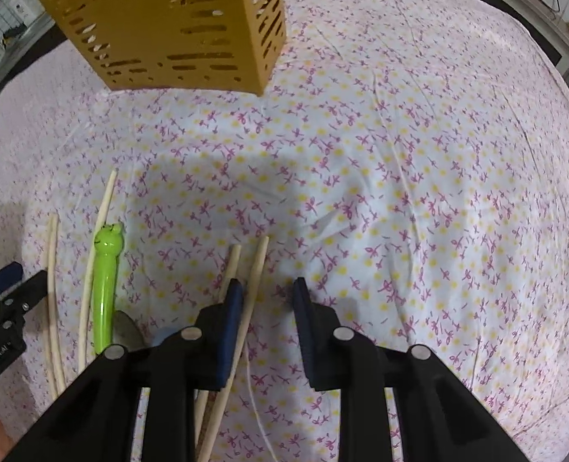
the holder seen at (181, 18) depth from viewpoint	9.8 cm
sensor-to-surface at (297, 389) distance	11.5 cm
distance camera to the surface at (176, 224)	13.7 cm
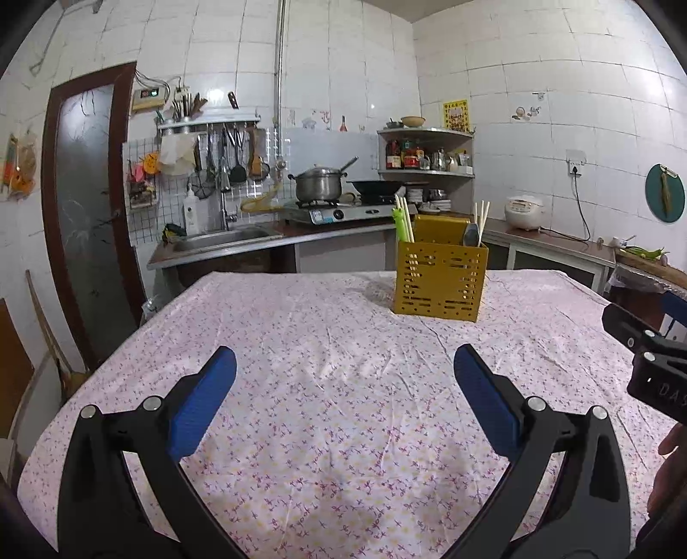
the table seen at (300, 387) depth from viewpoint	28.8 cm
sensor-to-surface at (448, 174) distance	170.7 cm
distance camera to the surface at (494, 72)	130.7 cm
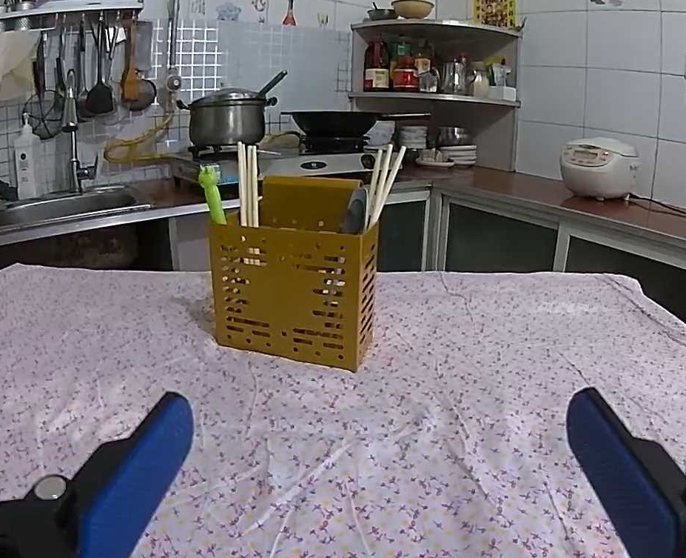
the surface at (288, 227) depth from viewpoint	48.2 cm
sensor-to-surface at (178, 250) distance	113.8 cm
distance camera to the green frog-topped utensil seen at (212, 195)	41.5 cm
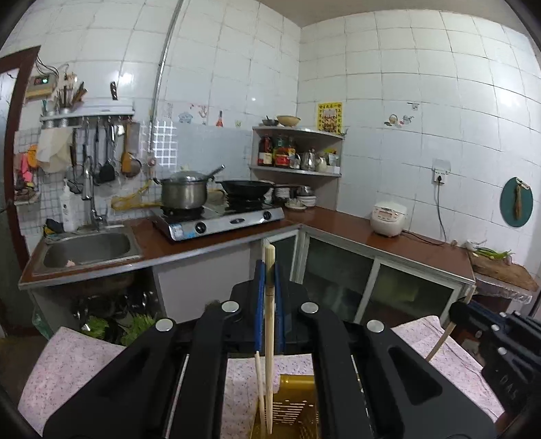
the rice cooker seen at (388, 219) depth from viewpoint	112.9 cm
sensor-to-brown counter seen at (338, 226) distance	134.0 cm
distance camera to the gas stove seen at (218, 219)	98.4 cm
